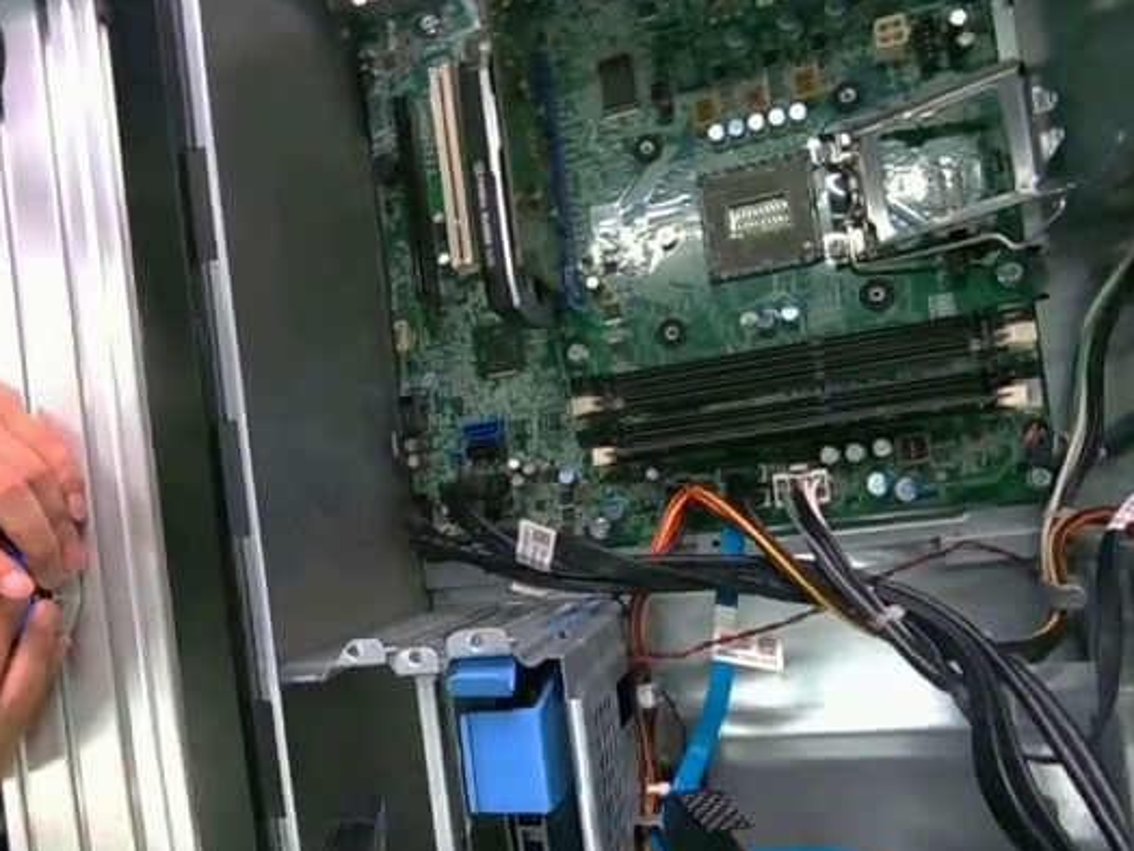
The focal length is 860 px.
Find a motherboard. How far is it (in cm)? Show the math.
Pixel: (706, 228)
Edge pixels: (388, 269), (1022, 210)
Size in pixels = √((1022 - 388)² + (269 - 210)²) = 637 px
Actual size ≈ 24.3 cm
Depth = focal length · actual size / size in pixels = 860 · 24.3 / 637 = 32.8 cm
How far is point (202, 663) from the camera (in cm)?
23.3
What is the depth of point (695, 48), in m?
0.336
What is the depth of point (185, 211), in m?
0.234
